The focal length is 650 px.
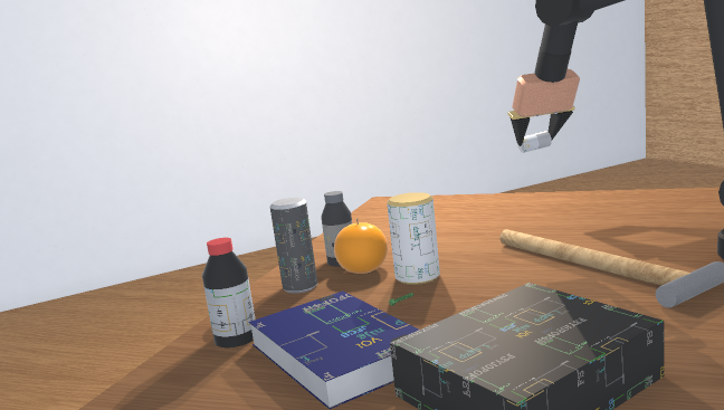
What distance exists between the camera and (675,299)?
75.5 centimetres

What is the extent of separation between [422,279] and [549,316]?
300mm

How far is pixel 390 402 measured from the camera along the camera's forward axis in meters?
0.63

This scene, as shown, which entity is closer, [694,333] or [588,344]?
[588,344]

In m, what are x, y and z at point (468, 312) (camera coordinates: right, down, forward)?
(0.111, 0.111, 0.676)

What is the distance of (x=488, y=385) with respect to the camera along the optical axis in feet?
1.74

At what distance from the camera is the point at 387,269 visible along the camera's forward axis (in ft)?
3.31

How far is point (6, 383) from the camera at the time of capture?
7.785 ft

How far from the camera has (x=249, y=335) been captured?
31.70 inches

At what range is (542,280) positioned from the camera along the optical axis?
2.926 ft

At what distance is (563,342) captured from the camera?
588 mm

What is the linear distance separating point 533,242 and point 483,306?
1.110 feet

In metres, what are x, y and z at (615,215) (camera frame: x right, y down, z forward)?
(0.445, 0.018, 1.151)

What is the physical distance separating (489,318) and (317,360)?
0.592 feet

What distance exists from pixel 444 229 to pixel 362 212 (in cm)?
24.4

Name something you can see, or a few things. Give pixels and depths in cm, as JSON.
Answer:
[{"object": "can", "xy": [413, 238], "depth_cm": 91.2}, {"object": "battery", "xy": [535, 142], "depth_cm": 109.0}]
